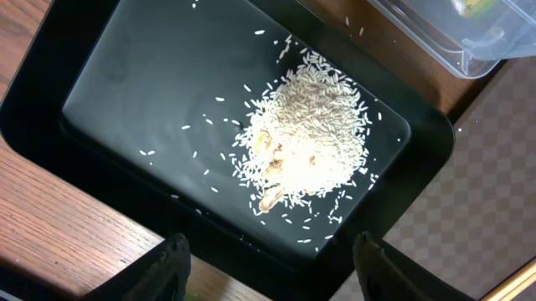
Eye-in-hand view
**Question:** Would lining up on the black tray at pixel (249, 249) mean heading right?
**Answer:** No

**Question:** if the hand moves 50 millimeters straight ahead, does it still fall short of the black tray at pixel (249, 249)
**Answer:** Yes

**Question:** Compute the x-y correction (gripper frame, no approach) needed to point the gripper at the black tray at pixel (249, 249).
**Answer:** 17 millimeters to the left / 113 millimeters down

